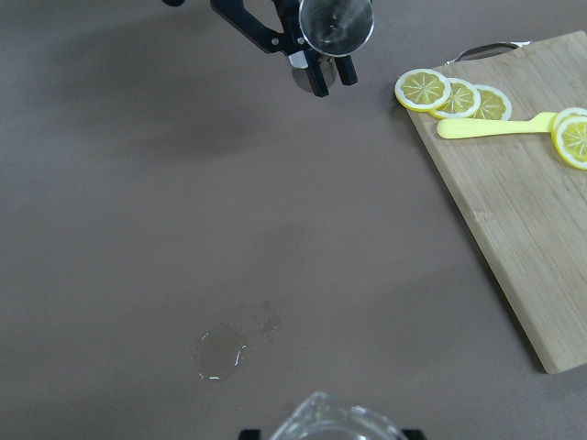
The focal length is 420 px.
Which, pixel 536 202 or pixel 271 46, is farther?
pixel 536 202

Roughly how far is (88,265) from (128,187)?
8.8cm

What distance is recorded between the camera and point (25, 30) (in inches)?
21.49

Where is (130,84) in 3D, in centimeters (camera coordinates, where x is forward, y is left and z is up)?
(50.1, 19.4, 15.8)

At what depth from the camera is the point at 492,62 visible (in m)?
0.480

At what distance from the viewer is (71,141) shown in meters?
0.467

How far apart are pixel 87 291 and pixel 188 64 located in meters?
0.288

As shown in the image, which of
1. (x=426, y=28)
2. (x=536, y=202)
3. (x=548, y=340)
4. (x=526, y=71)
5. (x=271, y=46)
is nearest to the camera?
(x=271, y=46)

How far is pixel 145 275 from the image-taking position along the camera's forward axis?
15.65 inches

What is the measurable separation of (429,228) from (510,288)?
87 mm

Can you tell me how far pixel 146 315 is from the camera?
381mm

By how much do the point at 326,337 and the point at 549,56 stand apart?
408 millimetres

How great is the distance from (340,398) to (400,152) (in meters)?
0.252

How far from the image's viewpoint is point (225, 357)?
364 millimetres

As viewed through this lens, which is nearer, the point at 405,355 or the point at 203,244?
the point at 405,355

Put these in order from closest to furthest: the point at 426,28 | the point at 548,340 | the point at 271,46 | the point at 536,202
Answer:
the point at 271,46 → the point at 548,340 → the point at 536,202 → the point at 426,28

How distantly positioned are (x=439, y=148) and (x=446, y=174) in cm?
2.9

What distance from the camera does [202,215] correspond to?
42.3cm

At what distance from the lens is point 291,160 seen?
0.449 metres

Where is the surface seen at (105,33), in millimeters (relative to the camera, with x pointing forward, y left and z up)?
(540, 241, 237)

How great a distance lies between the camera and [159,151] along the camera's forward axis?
458mm

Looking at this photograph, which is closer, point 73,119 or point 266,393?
point 266,393

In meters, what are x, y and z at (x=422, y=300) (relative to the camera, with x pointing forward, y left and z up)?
(0.381, -0.115, -0.073)
